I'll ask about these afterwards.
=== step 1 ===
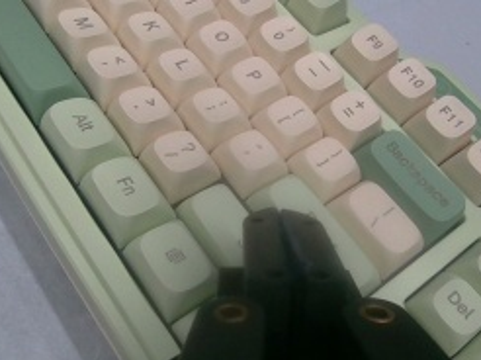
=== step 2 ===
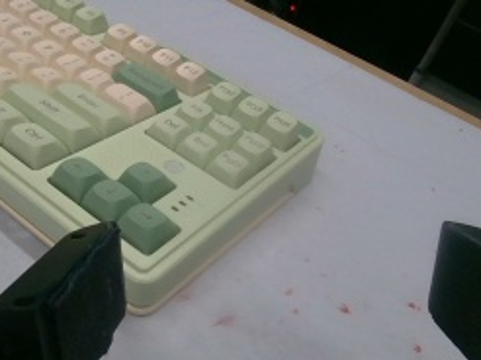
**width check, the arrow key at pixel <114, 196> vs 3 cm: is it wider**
No.

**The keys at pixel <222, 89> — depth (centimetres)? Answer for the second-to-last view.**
13.3 cm.

